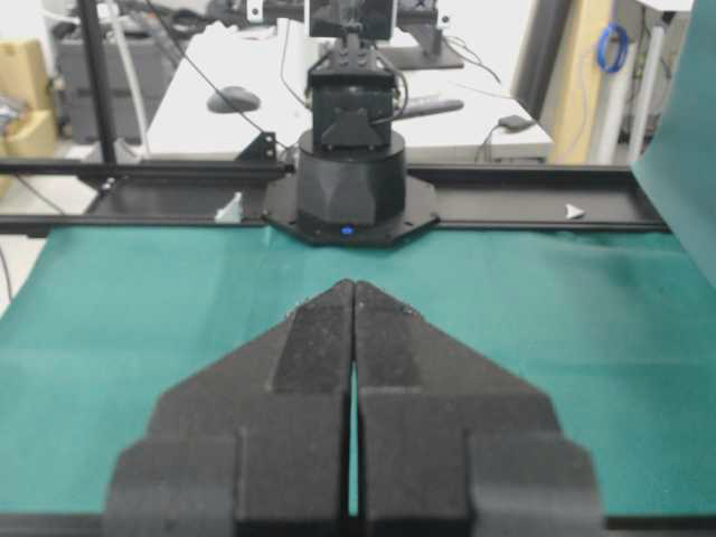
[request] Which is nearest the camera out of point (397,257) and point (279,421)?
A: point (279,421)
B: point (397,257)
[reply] A
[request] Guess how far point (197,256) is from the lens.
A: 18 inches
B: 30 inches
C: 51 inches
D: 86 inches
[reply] B
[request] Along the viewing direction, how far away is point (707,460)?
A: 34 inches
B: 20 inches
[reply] B
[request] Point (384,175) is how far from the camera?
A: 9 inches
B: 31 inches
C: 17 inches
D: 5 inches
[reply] B
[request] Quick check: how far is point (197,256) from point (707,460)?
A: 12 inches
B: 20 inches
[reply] B
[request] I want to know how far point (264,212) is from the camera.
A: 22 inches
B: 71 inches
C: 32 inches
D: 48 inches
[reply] C
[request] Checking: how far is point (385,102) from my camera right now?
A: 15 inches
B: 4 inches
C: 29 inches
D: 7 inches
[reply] C
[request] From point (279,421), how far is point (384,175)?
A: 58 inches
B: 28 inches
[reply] B
